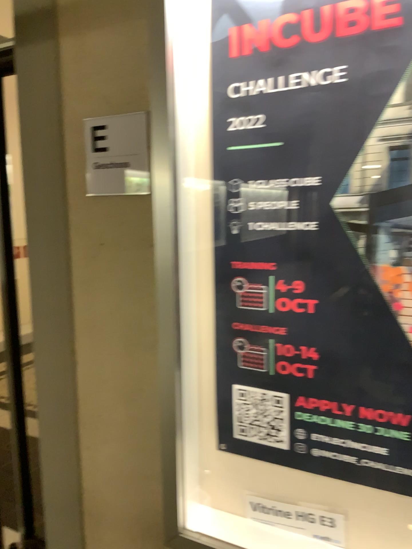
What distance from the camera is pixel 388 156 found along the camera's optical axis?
36.1 inches

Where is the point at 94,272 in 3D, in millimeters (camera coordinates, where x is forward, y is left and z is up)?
(1357, 326, -11)

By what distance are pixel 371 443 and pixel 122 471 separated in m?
0.77

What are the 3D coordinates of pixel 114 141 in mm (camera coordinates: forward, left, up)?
(1262, 250, 347)

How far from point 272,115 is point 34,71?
0.77m

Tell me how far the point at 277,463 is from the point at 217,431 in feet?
0.55

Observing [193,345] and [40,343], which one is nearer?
[193,345]

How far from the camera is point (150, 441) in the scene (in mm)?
1336

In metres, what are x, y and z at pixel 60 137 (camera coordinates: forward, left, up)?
(1.35, 0.42, 0.38)

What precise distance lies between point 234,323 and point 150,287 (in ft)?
0.83

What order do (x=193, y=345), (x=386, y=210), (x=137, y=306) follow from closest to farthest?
(x=386, y=210) < (x=193, y=345) < (x=137, y=306)

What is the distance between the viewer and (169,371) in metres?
1.09

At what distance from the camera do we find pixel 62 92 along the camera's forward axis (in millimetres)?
1326

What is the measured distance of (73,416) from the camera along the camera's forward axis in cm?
148

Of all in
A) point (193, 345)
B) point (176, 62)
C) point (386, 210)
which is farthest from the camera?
point (193, 345)

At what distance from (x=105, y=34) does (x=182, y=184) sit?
52 cm

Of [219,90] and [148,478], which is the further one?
[148,478]

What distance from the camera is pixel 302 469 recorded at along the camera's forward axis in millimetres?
1095

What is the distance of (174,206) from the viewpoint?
103 centimetres

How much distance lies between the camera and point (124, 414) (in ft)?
4.49

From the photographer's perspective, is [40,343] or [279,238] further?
[40,343]

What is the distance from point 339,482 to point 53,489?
3.17 feet

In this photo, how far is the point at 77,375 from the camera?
1446 mm
